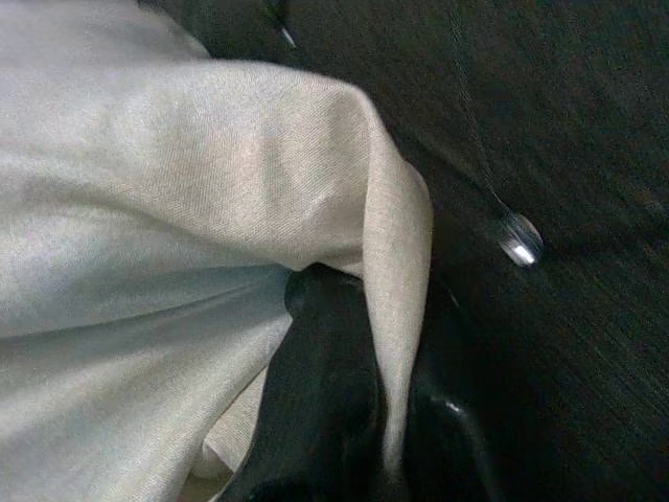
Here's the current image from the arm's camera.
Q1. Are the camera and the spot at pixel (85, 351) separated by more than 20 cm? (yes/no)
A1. no

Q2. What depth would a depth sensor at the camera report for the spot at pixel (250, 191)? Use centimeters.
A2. 7.1

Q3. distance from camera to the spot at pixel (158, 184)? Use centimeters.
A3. 7.2

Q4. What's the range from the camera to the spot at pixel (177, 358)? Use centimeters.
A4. 9.0

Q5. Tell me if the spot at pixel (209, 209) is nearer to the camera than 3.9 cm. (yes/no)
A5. no

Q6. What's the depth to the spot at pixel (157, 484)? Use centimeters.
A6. 8.1

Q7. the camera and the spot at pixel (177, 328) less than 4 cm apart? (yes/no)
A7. no

